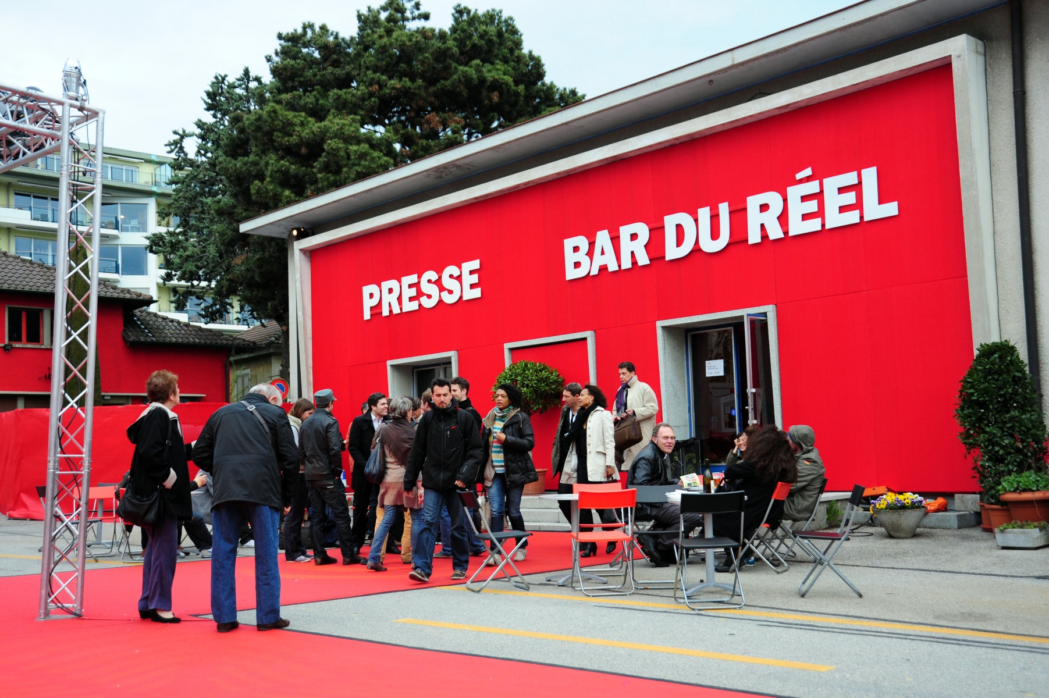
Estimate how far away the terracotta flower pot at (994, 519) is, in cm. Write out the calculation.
Opposite edges: (981, 517), (1011, 517)
True size ≈ 31.2 cm
Size in pixels = 1011 - 981 = 30 px
Focal length ≈ 960 px
Distance = focal length · true size / size in pixels = 960 · 31.2 / 30 = 998.4 cm
